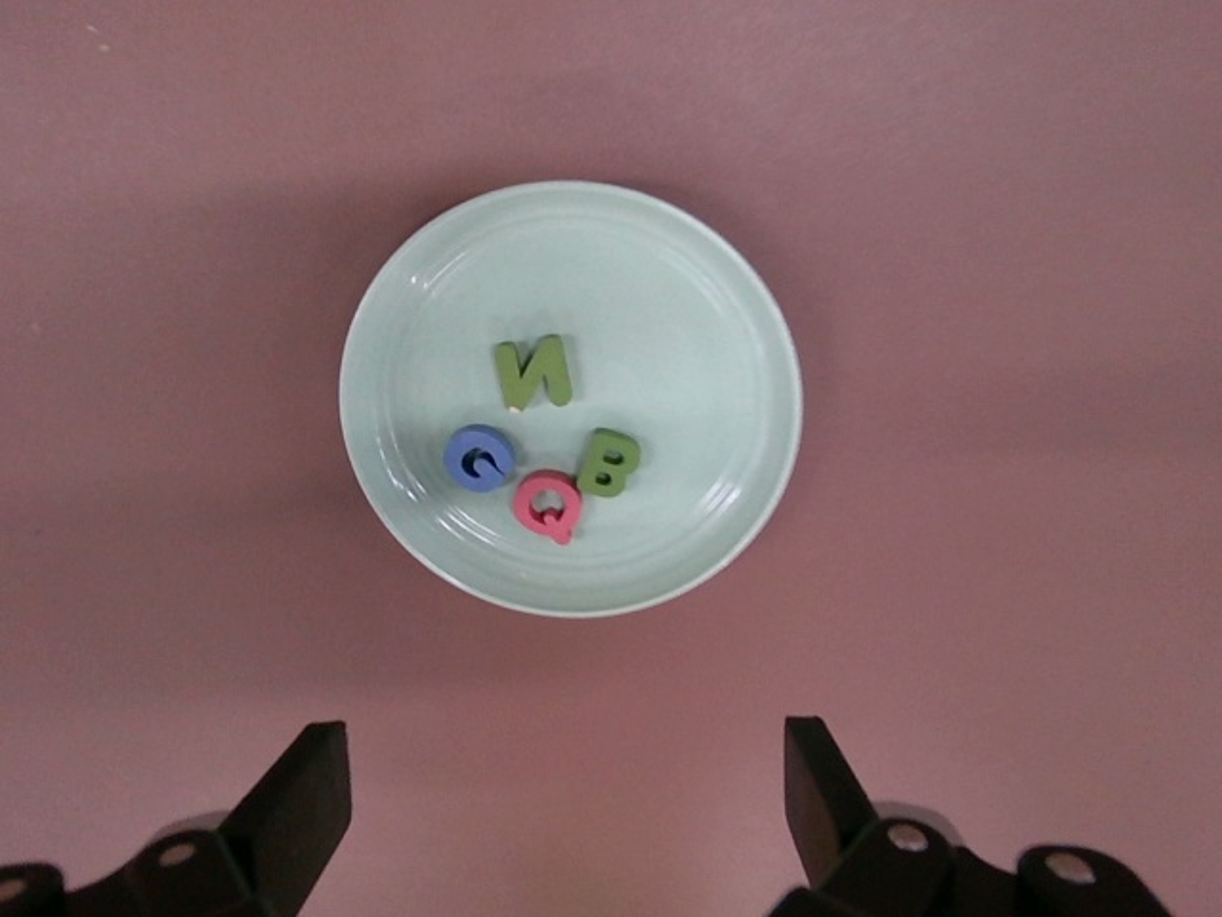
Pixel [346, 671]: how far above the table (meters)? 0.000m.
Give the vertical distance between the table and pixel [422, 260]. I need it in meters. 0.019m.
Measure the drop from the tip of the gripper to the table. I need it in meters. 0.197m.
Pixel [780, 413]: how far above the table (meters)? 0.019m.
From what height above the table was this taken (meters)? 0.323m.
